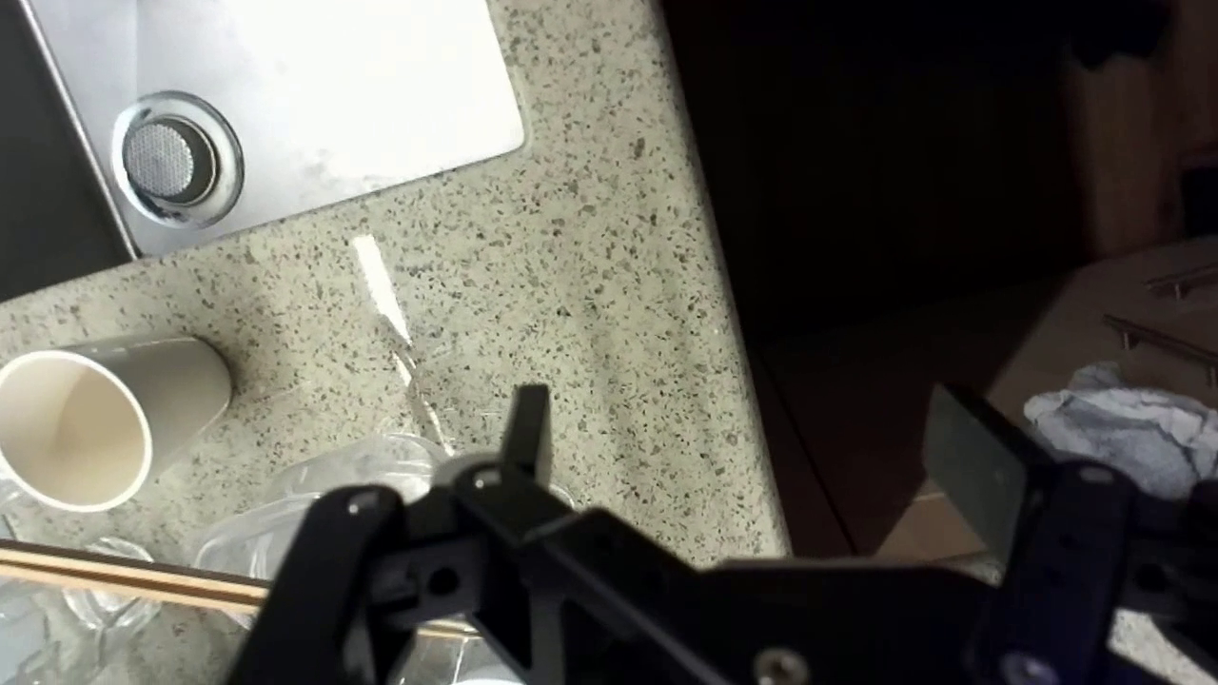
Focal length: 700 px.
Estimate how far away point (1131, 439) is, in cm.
50.8
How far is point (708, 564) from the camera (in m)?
0.458
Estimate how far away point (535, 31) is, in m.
0.386
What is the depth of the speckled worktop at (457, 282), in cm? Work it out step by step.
Physical span: about 40.7 cm
Opposite edges: (72, 282), (723, 282)
Span in pixels = 723 - 72 = 651 px
Distance = focal length * physical span / span in pixels = 700 * 40.7 / 651 = 43.8 cm
